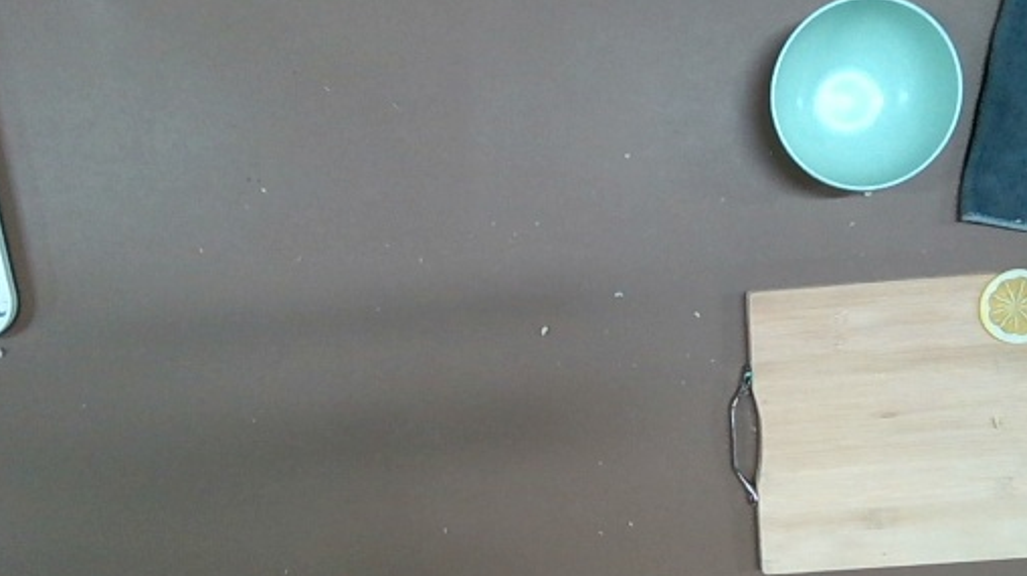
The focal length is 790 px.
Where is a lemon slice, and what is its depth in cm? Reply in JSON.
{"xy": [1019, 302], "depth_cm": 60.0}
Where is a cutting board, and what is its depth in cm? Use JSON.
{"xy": [906, 423], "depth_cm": 61.9}
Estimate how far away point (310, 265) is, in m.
0.62
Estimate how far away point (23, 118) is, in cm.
60.8
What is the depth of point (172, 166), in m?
0.61
